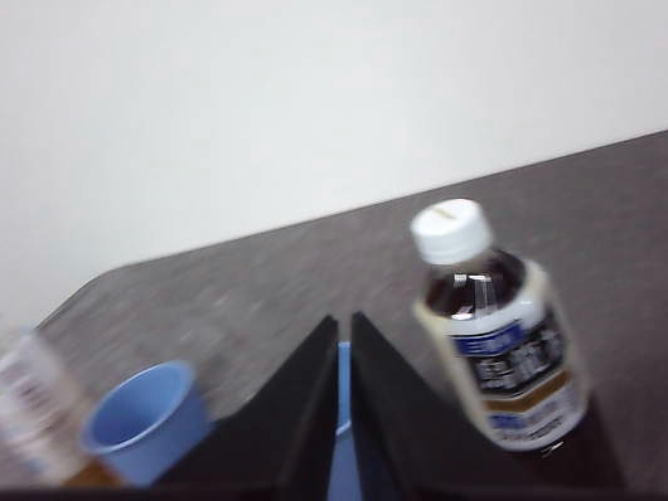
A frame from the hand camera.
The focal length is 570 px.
What's the span of the dark bottle at pixel [503, 339] along its longest direction?
A: 12.4 centimeters B: 6.2 centimeters C: 24.5 centimeters
=> A
whats closer to the camera the pale bottle at pixel [9, 400] or the dark bottle at pixel [503, 339]
A: the dark bottle B: the pale bottle
=> A
will need to grip the dark bottle at pixel [503, 339], how wide is it
A: 9.1 centimeters B: 15.0 centimeters C: 5.5 centimeters D: 3.3 centimeters
=> C
